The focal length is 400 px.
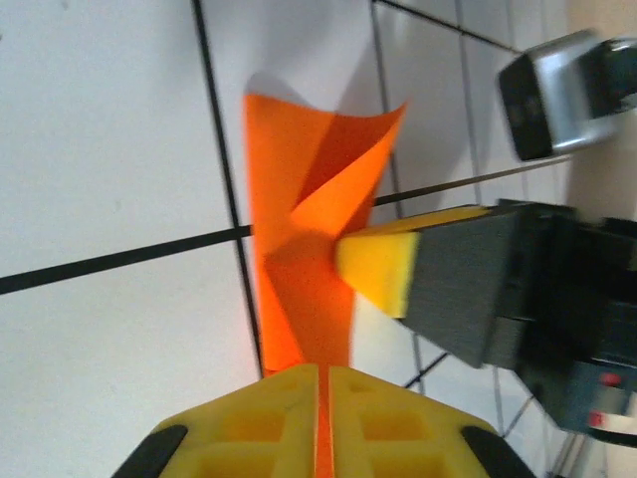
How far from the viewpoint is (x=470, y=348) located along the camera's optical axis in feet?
0.463

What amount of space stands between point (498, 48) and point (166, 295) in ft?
1.034

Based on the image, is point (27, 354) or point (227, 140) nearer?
point (27, 354)

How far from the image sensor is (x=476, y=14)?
27.9 cm

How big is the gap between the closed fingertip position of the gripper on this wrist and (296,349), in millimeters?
58

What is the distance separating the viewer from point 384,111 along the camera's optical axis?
19.9cm

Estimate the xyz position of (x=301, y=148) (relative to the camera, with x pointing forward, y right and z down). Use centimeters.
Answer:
(15.6, -0.6, -3.7)

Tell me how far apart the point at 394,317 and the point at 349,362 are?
4.3 centimetres

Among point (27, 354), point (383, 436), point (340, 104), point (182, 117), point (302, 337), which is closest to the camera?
point (383, 436)

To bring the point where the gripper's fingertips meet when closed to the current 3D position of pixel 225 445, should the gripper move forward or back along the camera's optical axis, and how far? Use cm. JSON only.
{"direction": "back", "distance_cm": 3.4}

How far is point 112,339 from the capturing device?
0.355 feet

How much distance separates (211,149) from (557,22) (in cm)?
47.7

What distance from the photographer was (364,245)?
15.5 centimetres

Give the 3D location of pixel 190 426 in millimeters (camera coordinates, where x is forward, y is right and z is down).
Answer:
(64, -21, 31)

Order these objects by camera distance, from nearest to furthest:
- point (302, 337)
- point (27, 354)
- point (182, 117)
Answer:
point (27, 354) < point (182, 117) < point (302, 337)

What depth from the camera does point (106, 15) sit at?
0.108 metres

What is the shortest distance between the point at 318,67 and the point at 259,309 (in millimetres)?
103

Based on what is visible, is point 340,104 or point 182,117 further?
point 340,104

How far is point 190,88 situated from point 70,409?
9.9cm

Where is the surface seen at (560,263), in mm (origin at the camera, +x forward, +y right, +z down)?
(137, 86, 8)

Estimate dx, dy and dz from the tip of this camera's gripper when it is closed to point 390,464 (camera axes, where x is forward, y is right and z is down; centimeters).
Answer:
(-3.5, 1.0, -0.1)

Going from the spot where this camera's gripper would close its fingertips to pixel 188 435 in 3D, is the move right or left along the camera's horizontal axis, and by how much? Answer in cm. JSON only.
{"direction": "left", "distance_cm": 2.2}

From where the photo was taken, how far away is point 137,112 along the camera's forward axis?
0.372 ft

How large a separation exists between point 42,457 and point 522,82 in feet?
0.660

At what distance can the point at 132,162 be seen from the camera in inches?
4.42

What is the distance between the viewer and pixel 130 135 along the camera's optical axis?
0.112 meters

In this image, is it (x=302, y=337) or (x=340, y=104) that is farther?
(x=340, y=104)
